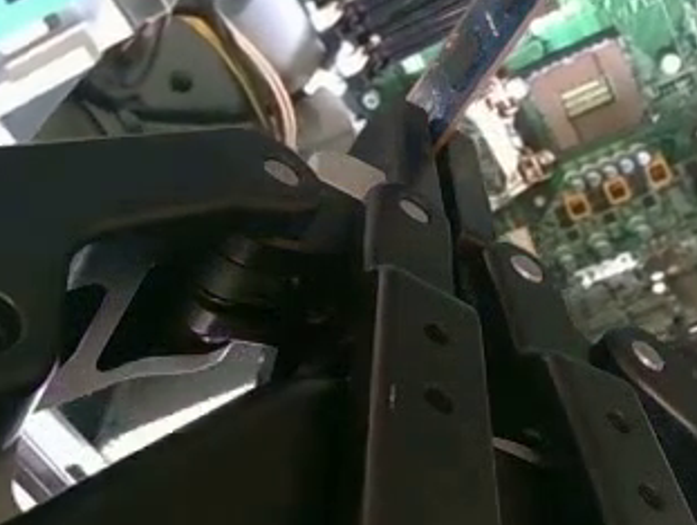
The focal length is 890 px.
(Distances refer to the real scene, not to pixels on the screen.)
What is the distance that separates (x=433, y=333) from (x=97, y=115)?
32.2cm

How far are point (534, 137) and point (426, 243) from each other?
0.269 m

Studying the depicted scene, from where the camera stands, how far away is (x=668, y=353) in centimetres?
11.9

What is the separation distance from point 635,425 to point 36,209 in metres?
0.063

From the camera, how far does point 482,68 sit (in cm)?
14.9

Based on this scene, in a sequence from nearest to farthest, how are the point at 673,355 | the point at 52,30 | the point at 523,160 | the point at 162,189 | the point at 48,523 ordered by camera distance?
the point at 48,523
the point at 162,189
the point at 673,355
the point at 52,30
the point at 523,160

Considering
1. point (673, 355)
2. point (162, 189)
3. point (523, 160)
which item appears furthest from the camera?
point (523, 160)

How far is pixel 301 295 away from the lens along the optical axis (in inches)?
4.44

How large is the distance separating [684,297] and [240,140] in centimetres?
33.9

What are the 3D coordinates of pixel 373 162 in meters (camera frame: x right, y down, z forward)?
(0.004, -0.016, 0.138)

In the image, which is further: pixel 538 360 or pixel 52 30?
pixel 52 30

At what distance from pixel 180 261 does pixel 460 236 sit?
1.69 inches

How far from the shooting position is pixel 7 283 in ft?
0.246

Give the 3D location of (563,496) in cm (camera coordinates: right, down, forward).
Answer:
(2.0, 2.2, 8.5)

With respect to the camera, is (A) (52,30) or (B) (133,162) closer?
(B) (133,162)

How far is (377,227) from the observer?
110 mm

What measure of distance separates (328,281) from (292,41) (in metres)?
0.267

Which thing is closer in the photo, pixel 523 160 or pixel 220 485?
pixel 220 485

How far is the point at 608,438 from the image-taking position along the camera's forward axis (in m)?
0.088

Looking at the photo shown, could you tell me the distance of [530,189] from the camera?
1.256 ft

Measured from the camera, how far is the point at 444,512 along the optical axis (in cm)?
7.0

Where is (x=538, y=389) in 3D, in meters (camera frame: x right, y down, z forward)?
(0.020, 0.013, 0.096)

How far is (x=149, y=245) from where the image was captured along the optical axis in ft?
0.313
